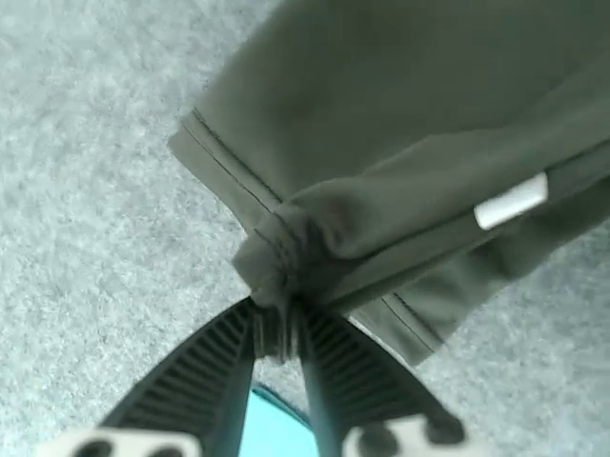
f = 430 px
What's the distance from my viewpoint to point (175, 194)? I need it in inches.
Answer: 8.3
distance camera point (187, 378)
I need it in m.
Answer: 0.093
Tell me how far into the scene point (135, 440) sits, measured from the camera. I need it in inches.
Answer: 2.9
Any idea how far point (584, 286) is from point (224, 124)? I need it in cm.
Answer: 16.7
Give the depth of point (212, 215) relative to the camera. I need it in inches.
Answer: 8.2
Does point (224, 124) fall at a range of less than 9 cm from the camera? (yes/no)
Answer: no
